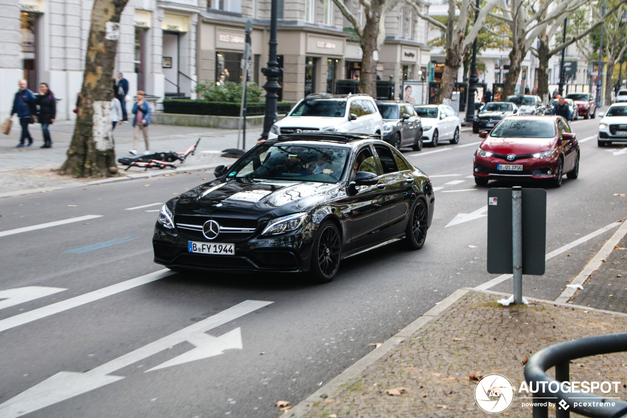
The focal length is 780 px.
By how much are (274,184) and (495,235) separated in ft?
9.19

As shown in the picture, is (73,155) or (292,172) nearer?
(292,172)

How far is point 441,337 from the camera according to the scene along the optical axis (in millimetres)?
5812

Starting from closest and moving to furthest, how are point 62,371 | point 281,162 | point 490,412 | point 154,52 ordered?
1. point 490,412
2. point 62,371
3. point 281,162
4. point 154,52

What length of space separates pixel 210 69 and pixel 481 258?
32860mm

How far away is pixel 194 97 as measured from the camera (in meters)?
39.0

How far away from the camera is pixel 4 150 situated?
2061 cm

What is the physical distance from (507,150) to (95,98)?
28.9 feet

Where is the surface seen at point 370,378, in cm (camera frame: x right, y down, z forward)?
(36, 107, 495)

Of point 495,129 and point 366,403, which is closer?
point 366,403

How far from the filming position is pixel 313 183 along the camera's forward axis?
27.9ft

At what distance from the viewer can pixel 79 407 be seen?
4734 mm

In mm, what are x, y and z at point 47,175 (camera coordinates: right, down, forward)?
(-5666, -719, 16641)

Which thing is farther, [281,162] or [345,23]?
[345,23]

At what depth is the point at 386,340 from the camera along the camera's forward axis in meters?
6.06

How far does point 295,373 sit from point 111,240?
5536 mm

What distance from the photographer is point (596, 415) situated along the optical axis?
2.35 meters

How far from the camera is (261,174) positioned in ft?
29.0

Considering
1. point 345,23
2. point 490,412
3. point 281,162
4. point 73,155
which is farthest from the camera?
point 345,23

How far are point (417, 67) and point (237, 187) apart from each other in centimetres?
5500

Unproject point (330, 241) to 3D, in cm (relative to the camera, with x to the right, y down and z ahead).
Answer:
(18, 34, 809)

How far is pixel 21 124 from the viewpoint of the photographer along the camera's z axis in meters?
21.3

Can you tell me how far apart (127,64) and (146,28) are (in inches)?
110
